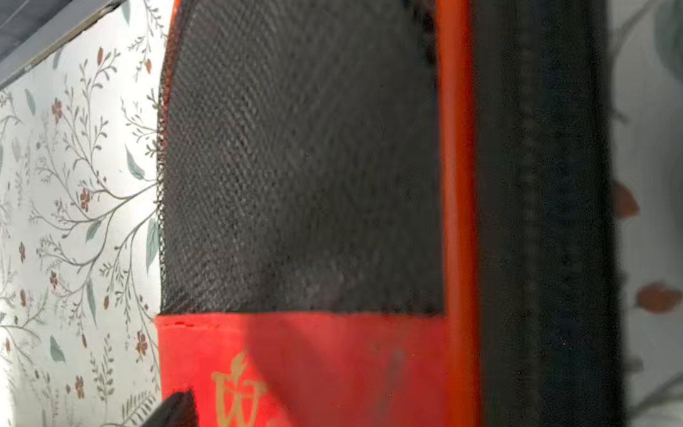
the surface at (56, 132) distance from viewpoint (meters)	0.31
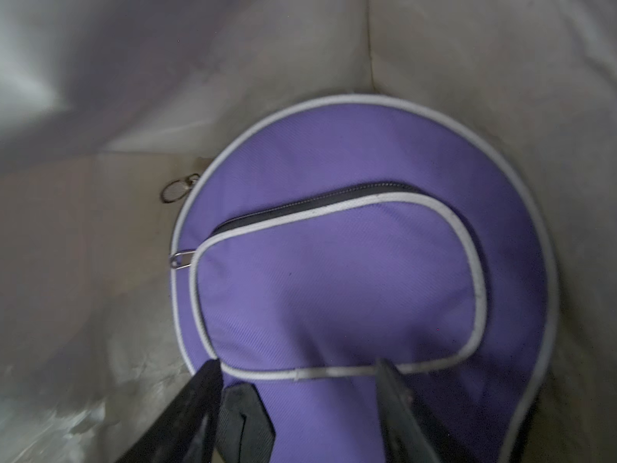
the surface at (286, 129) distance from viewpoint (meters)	0.14
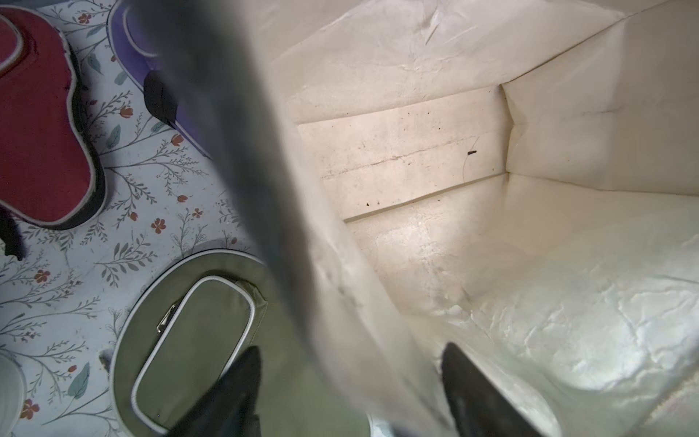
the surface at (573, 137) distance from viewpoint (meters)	0.24
